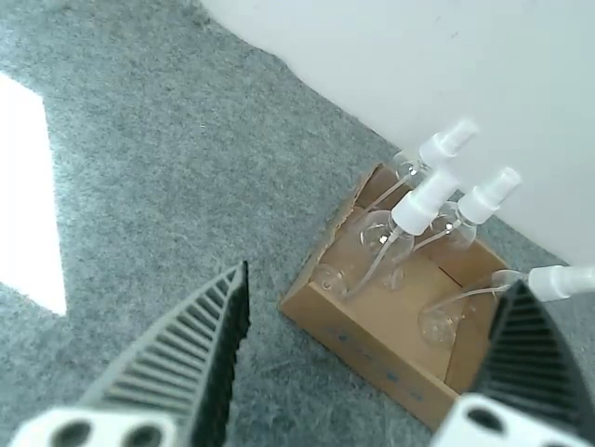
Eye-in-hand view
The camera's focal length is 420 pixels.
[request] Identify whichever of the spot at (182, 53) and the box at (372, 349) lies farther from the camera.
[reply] That's the spot at (182, 53).
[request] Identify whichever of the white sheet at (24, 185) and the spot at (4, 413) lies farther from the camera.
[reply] That's the white sheet at (24, 185).
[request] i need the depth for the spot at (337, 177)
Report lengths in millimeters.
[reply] 439 mm from the camera.
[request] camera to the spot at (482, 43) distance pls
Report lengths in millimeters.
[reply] About 411 mm.
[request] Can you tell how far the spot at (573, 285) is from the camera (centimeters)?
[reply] That's 28.3 cm.
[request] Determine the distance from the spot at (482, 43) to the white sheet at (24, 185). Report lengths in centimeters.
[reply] Around 41.6 cm.
